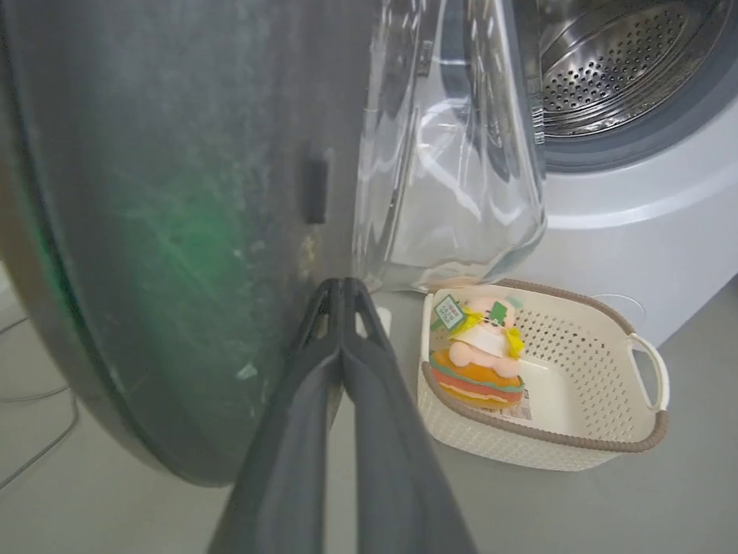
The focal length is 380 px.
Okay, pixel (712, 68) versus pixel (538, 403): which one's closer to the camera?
pixel (712, 68)
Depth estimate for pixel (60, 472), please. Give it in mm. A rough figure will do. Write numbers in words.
four hundred eighty-eight millimetres
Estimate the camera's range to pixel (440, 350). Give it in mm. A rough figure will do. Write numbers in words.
five hundred eighty-nine millimetres
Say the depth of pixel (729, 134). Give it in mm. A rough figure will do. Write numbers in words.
four hundred twenty-eight millimetres
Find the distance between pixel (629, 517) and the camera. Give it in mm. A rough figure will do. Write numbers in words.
five hundred eleven millimetres
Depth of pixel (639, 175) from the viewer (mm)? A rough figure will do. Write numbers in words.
four hundred ninety millimetres
